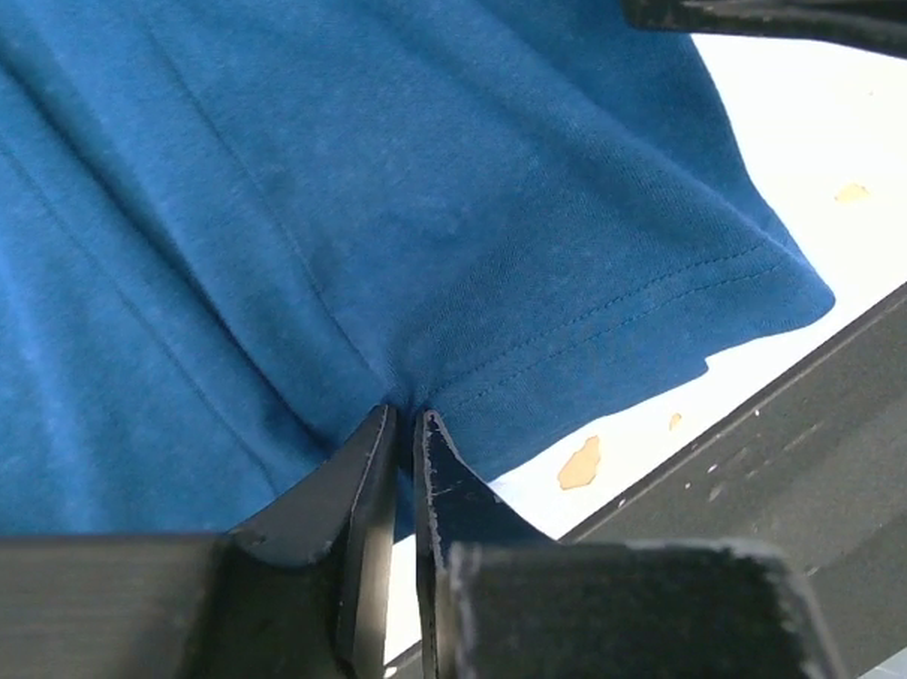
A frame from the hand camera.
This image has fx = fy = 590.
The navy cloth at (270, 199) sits 2.5 inches from the gripper's fingertips.
